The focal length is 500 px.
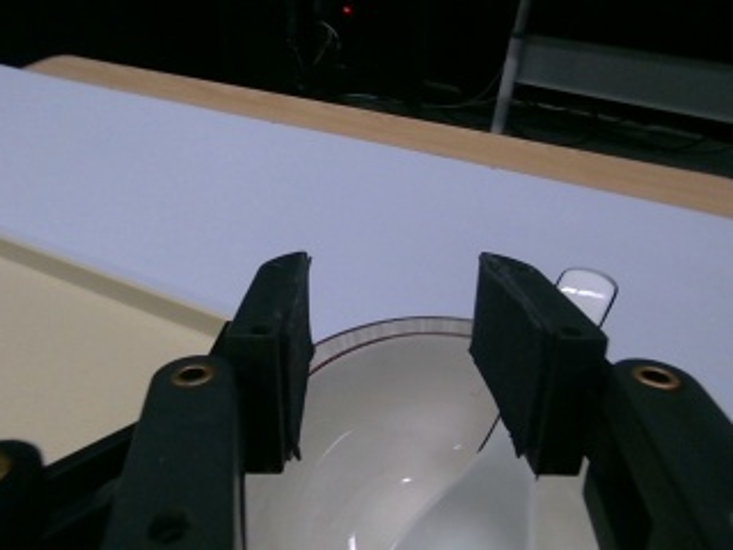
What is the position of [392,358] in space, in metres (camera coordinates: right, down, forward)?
(0.009, 0.028, 0.165)

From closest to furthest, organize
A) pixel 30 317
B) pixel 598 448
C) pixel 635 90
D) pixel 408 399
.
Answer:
1. pixel 598 448
2. pixel 408 399
3. pixel 30 317
4. pixel 635 90

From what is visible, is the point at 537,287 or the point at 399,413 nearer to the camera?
the point at 537,287

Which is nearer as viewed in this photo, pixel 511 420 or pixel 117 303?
pixel 511 420

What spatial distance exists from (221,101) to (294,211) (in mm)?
246

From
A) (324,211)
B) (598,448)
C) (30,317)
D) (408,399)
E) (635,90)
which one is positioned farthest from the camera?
(635,90)

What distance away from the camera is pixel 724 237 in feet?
1.09

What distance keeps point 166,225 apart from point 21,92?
308 millimetres

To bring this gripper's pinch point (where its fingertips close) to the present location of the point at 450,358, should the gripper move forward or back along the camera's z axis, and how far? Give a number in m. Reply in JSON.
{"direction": "forward", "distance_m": 0.055}

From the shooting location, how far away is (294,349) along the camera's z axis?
0.266 feet

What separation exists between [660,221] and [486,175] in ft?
0.40

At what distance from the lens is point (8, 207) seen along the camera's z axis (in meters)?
0.35

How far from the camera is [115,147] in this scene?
414mm

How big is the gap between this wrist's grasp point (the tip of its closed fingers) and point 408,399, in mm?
68

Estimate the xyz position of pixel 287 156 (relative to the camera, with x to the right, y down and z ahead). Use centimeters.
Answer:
(-6.5, -9.6, 40.3)

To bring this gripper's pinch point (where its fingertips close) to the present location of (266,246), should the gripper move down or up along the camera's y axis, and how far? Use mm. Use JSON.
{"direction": "up", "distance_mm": 25}

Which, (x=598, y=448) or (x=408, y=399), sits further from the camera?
(x=408, y=399)

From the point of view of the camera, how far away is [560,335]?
7.3 cm

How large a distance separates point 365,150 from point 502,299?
13.41 inches

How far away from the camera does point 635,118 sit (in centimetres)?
153.2

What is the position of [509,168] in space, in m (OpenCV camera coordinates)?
(0.119, -0.089, 0.419)

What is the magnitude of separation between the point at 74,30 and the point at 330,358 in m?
1.27

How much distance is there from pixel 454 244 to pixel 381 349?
17.5 centimetres

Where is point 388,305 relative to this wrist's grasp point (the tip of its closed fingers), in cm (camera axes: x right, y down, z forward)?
(0.7, 1.1, 17.2)

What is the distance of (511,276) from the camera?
9.3 centimetres

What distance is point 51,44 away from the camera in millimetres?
1055

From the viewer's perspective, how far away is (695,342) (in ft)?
0.88
